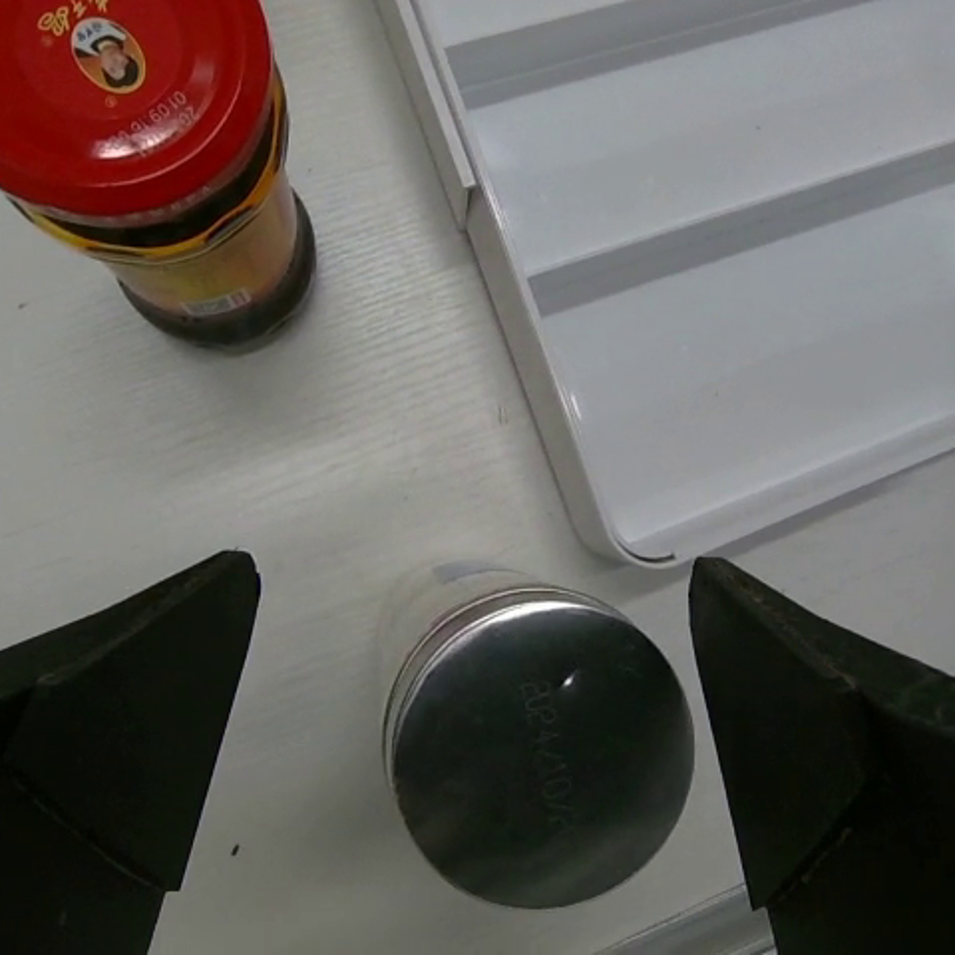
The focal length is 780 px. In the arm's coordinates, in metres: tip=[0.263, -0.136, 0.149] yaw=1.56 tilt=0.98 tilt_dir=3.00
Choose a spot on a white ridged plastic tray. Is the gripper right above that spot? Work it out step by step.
White ridged plastic tray: pixel (717, 199)
Going straight down, the gripper lands at: (414, 560)
Gap right in the picture ≈ 0.114 m
Gap up in the picture ≈ 0.140 m
Picture right, in the arm's axes = (cos(yaw), sin(yaw)) = (cos(1.56), sin(1.56)) = (0.011, 1.000)
Picture up, in the arm's axes = (-sin(yaw), cos(yaw)) = (-1.000, 0.011)
Move = gap right × picture right + gap up × picture up = 0.114 × (0.011, 1.000) + 0.140 × (-1.000, 0.011) = (-0.139, 0.116) m
Target = tip + move = (0.263, -0.136) + (-0.139, 0.116) = (0.124, -0.020) m
Length of the move = √((-0.139)² + 0.116²) = 0.181 m
Lined up (within 0.02 m)? 0.181 ≥ 0.02, so no
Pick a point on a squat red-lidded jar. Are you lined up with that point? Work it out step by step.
Squat red-lidded jar: pixel (128, 124)
Going straight down, the gripper lands at: (414, 560)
Gap right in the picture ≈ -0.067 m
Gap up in the picture ≈ 0.085 m
Picture right, in the arm's axes = (cos(yaw), sin(yaw)) = (cos(1.56), sin(1.56)) = (0.011, 1.000)
Picture up, in the arm's axes = (-sin(yaw), cos(yaw)) = (-1.000, 0.011)
Move = gap right × picture right + gap up × picture up = -0.067 × (0.011, 1.000) + 0.085 × (-1.000, 0.011) = (-0.086, -0.066) m
Target = tip + move = (0.263, -0.136) + (-0.086, -0.066) = (0.177, -0.202) m
Length of the move = √((-0.086)² + (-0.066)²) = 0.108 m
Lined up (within 0.02 m)? 0.108 ≥ 0.02, so no
